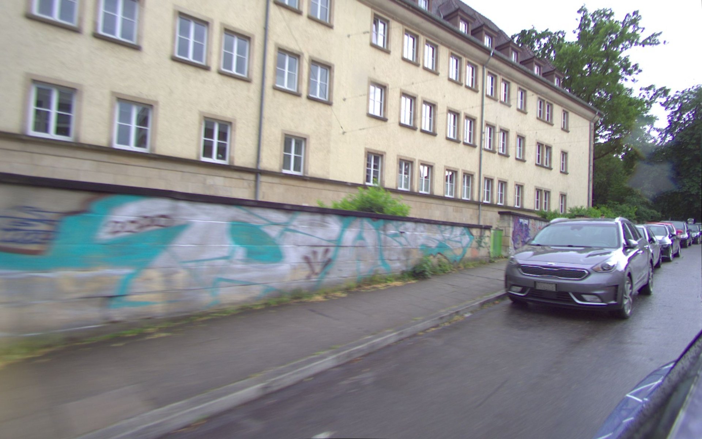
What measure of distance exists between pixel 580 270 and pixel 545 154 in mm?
29681

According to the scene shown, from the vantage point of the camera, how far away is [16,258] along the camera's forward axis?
3.47 meters

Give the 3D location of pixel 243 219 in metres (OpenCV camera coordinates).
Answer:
(-1.47, 0.06, 5.20)

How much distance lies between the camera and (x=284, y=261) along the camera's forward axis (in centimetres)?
570

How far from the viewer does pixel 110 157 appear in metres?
13.1

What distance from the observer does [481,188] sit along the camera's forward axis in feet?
84.5

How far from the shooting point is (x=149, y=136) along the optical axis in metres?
14.0

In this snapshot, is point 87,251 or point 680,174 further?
point 680,174

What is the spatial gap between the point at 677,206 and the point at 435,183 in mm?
65890

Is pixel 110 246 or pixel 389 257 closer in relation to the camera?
pixel 110 246

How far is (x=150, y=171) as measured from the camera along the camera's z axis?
13.8m

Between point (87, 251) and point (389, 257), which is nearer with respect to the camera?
point (87, 251)

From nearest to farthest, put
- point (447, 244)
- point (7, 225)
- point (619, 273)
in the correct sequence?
1. point (7, 225)
2. point (619, 273)
3. point (447, 244)

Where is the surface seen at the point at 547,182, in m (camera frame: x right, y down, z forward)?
(17.45, -2.75, 31.41)

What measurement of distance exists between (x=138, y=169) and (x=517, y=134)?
1039 inches

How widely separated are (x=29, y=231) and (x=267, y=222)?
2.72 meters

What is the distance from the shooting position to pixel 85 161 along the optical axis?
12.7 m

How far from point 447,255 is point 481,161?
1863cm

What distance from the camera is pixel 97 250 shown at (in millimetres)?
3935

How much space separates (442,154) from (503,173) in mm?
7025

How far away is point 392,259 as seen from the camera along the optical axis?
7672 millimetres

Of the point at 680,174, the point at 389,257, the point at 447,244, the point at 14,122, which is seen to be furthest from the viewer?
the point at 680,174

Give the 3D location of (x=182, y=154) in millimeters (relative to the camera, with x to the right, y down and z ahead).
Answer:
(-6560, -2334, 14552)
